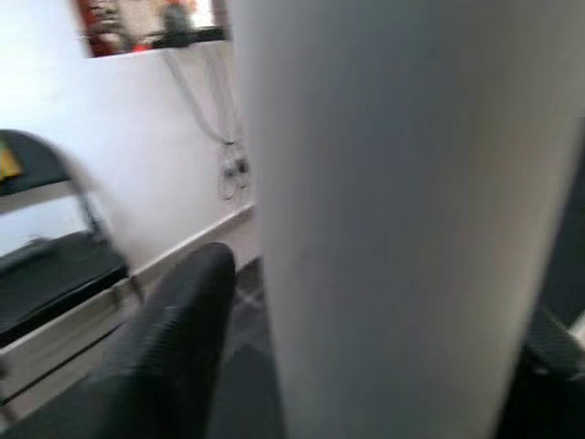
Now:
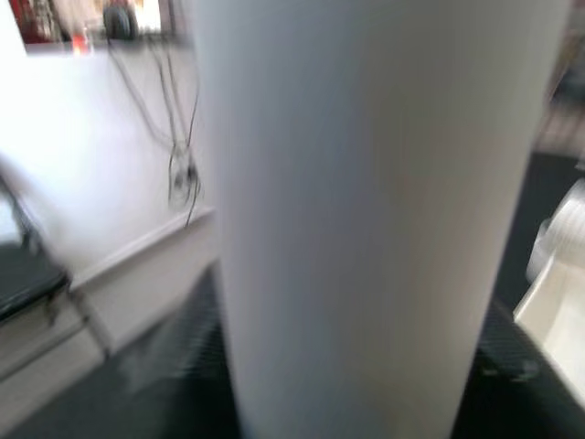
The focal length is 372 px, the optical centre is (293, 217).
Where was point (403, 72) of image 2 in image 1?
out of view
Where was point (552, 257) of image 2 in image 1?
out of view
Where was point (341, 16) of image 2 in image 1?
out of view
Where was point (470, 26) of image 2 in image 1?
out of view
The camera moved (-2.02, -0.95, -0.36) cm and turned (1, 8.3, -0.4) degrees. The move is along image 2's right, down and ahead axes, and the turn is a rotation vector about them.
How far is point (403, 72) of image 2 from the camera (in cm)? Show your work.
In image 1: out of view, so can't triangulate
Depth by eye ≈ 4.7 cm
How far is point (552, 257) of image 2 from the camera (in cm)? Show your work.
In image 1: out of view, so can't triangulate
Depth by eye ≈ 29.2 cm
